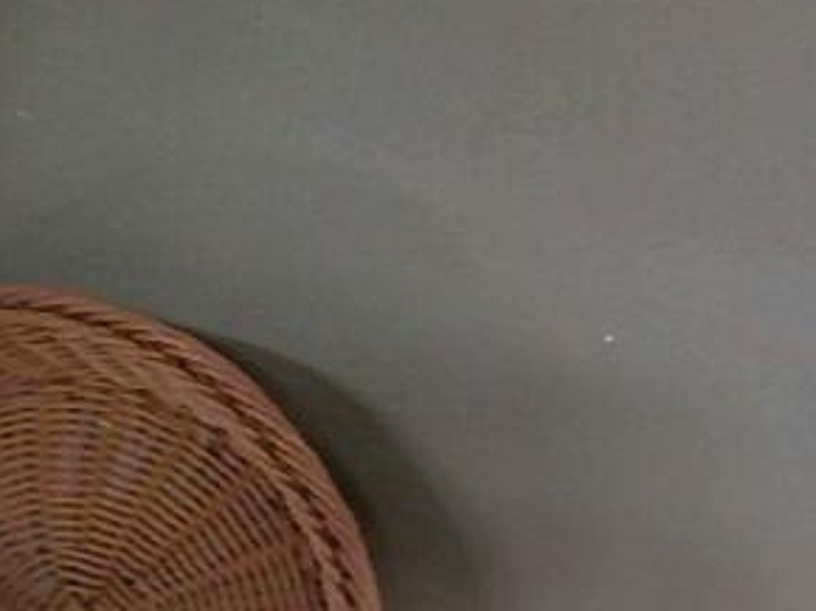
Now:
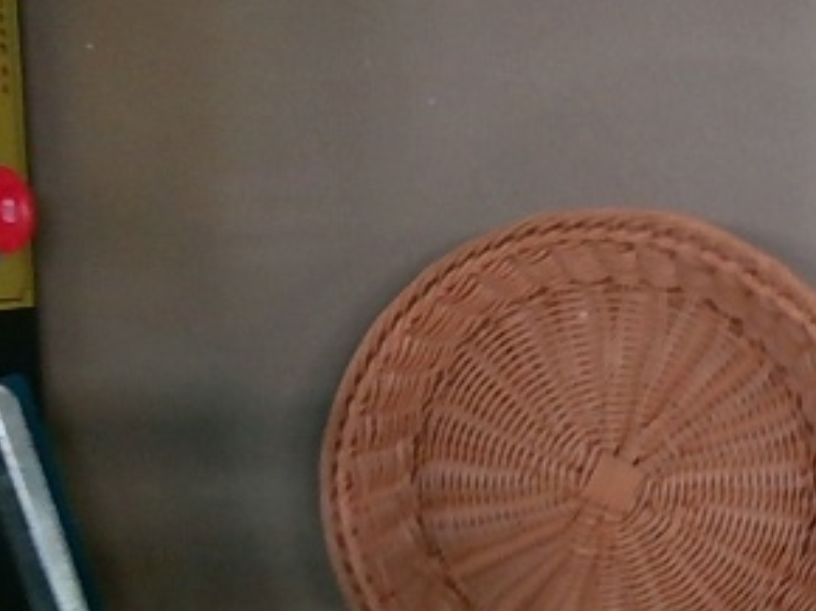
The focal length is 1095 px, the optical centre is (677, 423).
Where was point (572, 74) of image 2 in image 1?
[187, 134]
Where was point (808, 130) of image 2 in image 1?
[444, 291]
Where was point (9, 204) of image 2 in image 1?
out of view
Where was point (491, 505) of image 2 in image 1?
out of view
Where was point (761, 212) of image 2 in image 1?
[360, 370]
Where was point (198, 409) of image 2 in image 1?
out of view
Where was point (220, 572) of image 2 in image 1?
out of view
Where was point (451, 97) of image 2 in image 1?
[42, 115]
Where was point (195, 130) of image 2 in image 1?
out of view
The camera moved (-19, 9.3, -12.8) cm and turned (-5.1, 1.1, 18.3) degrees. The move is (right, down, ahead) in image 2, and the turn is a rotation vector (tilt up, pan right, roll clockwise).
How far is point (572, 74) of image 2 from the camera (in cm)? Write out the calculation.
In image 1: (187, 134)
Lens distortion: small
With the camera's turn undone = (187, 134) rotated by (5.1, -1.1, -18.3) degrees = (67, 205)
Shift in x = 67 - 572 = -505 px
Pixels from centre = 67 - 677 = -610 px
Depth = (focal length · move right - pixels from centre · move ahead) / shift = (1095 · (-19) - (-610) · (-12.8)) / (-505) = (-20805 - 7808) / (-505) = -28613 / (-505) = 56.7 cm
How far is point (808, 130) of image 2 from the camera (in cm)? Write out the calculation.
In image 1: (444, 291)
Lens distortion: small
With the camera's turn undone = (444, 291) rotated by (5.1, -1.1, -18.3) degrees = (374, 277)
Shift in x = 374 - 808 = -434 px
Pixels from centre = 374 - 677 = -303 px
Depth = (focal length · move right - pixels from centre · move ahead) / shift = (1095 · (-19) - (-303) · (-12.8)) / (-434) = (-20805 - 3878.4) / (-434) = -24683.4 / (-434) = 56.9 cm
